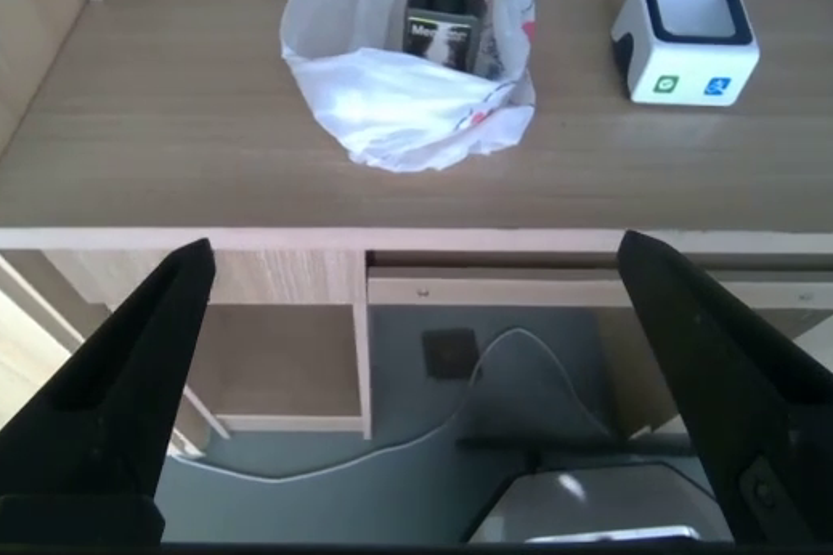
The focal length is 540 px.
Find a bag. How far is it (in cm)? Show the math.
Position in the image: (413, 113)
Endpoints: (292, 74), (528, 74)
Apparent span = 528 − 292 = 236 px
Physical span ≈ 19.2 cm
Distance = focal length × physical span ÷ apparent span = 540 × 19.2 ÷ 236 = 43.9 cm
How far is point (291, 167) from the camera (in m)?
0.444
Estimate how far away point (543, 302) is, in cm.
52.8
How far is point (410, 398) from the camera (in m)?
1.043
